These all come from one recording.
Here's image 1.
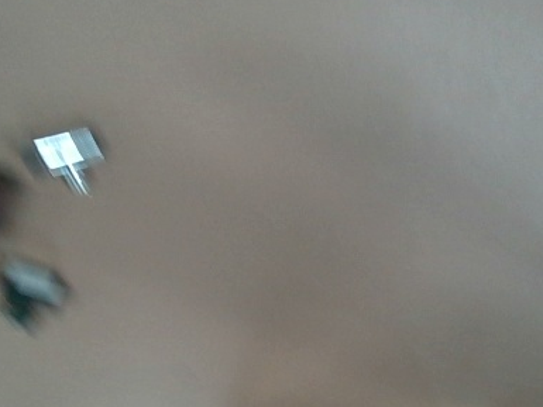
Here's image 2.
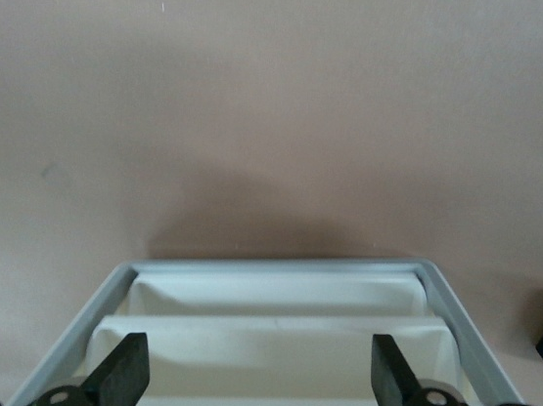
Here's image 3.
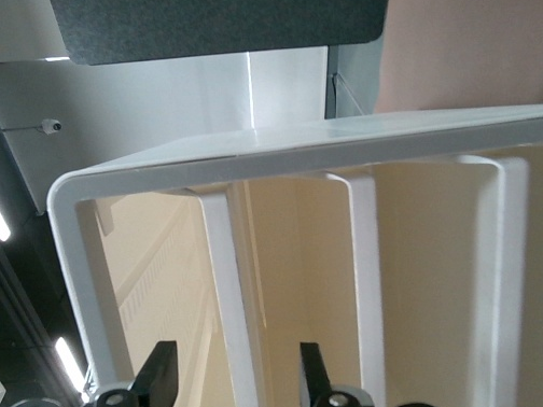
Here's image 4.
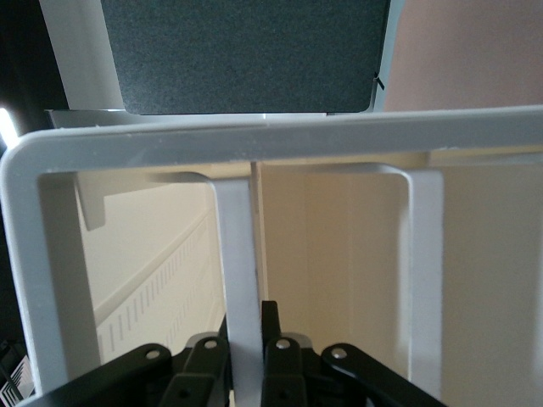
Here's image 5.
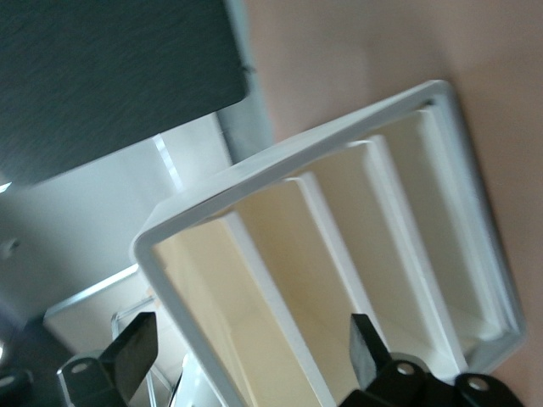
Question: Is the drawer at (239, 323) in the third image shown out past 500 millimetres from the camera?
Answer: No.

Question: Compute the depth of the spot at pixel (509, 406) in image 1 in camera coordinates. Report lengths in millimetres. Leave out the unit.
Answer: 671

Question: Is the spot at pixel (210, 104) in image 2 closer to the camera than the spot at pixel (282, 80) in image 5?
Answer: Yes.

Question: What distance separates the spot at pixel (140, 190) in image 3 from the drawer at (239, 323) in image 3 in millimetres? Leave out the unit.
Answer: 77

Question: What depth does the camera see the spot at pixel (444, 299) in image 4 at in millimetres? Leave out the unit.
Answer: 171

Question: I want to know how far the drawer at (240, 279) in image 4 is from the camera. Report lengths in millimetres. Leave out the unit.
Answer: 113

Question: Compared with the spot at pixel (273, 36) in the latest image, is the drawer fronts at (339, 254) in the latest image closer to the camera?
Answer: Yes.

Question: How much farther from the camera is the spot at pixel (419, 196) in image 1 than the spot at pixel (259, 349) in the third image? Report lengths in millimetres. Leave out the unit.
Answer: 306

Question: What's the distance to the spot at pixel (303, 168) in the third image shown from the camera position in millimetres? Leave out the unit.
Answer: 178

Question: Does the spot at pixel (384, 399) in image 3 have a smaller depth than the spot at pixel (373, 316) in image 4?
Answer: No.

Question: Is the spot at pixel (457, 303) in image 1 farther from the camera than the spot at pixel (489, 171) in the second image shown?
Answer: Yes.

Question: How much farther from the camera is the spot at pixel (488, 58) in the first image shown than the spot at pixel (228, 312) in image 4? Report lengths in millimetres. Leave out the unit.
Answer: 354

